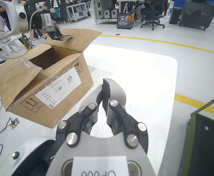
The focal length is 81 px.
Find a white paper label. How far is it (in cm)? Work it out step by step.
Pixel: (58, 86)
Endpoints: (43, 102), (78, 76)
Span in the image = √((78 - 43)² + (102 - 76)²) = 44 px
Actual span ≈ 12.6 cm
Distance from the camera = focal length × actual span / span in the image = 81 × 12.6 / 44 = 23.2 cm
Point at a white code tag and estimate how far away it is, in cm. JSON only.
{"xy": [47, 19], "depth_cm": 23.0}
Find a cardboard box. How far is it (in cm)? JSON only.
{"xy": [45, 116], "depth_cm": 23.6}
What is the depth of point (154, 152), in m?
0.200
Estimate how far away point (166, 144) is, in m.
0.661
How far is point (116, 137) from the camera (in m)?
0.062
